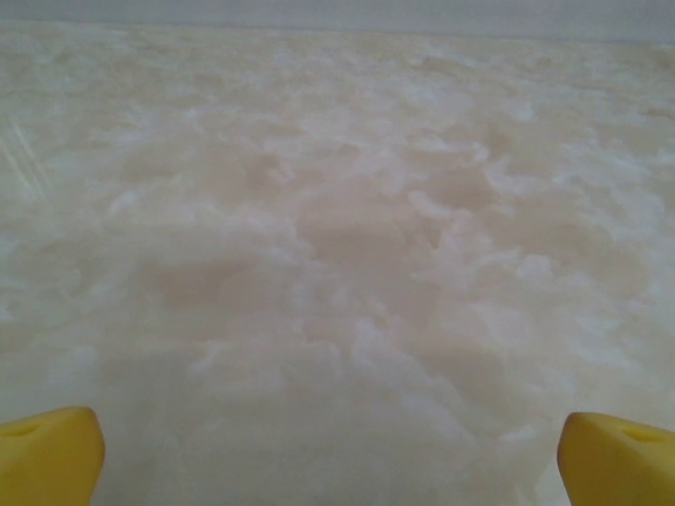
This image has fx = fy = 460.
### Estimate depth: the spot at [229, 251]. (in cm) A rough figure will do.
21

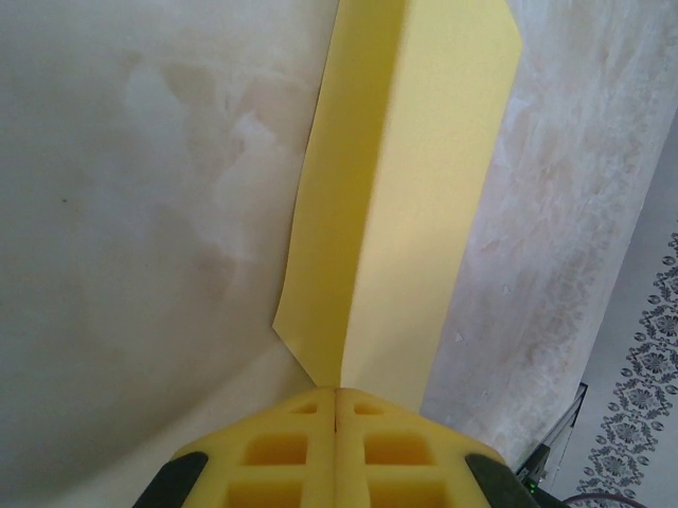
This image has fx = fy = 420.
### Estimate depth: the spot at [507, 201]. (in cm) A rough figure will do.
20

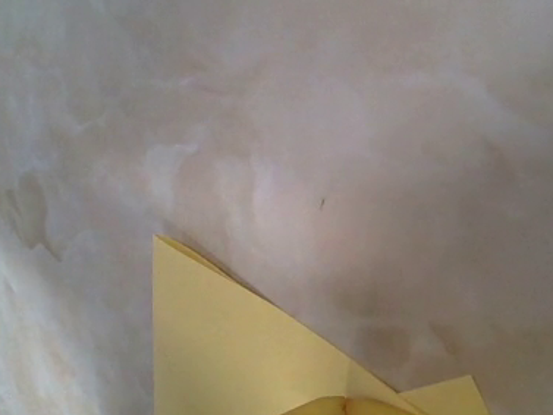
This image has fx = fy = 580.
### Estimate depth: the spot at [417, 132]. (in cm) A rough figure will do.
7

